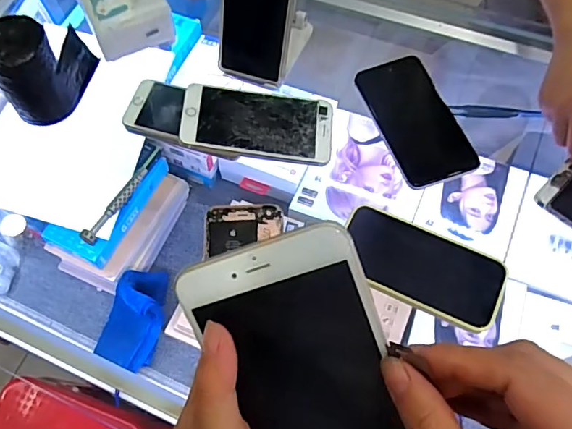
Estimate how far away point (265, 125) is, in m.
0.505
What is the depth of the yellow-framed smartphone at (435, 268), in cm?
44.9
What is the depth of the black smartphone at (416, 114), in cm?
51.6
